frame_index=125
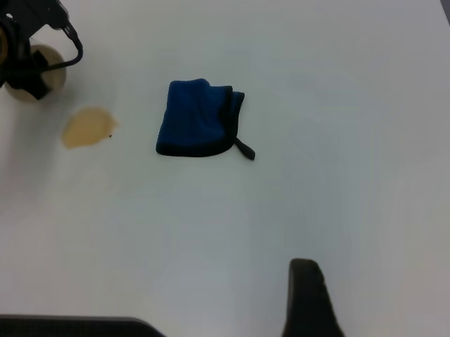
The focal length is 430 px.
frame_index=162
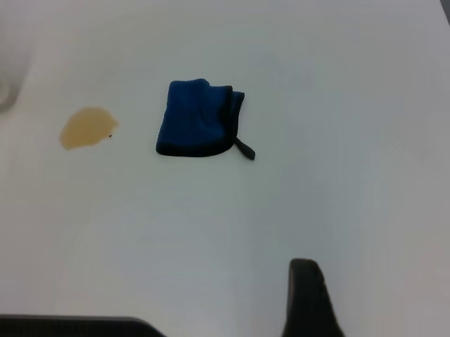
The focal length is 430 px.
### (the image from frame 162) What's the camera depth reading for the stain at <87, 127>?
~60.1 centimeters

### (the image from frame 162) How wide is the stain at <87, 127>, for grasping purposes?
~7.9 centimeters

